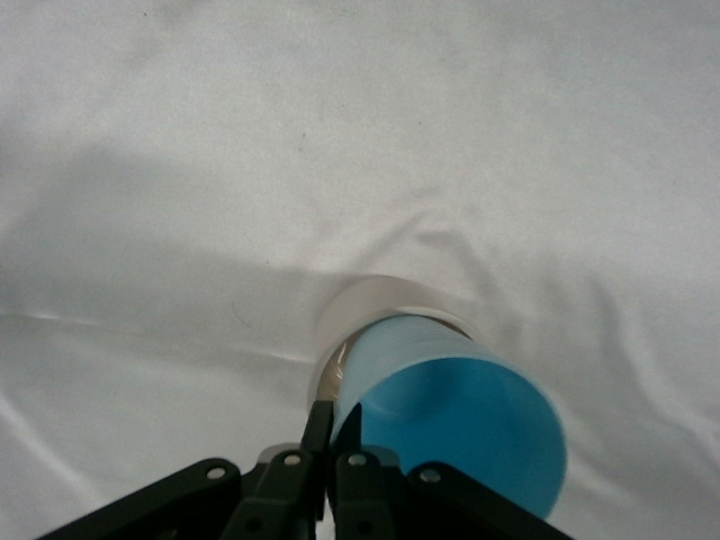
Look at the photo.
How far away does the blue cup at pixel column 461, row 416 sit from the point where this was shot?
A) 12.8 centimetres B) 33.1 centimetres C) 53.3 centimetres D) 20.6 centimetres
D
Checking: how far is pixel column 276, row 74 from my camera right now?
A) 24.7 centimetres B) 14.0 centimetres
A
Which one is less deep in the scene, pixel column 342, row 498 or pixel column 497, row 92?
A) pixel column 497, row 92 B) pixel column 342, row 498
B
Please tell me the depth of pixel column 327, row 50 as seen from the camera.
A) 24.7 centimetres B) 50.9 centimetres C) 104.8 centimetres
A
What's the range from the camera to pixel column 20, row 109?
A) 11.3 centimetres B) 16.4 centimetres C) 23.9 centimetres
C
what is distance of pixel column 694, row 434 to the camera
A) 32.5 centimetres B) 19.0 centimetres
A
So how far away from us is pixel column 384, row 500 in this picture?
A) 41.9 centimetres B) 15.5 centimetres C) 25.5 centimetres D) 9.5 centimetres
D
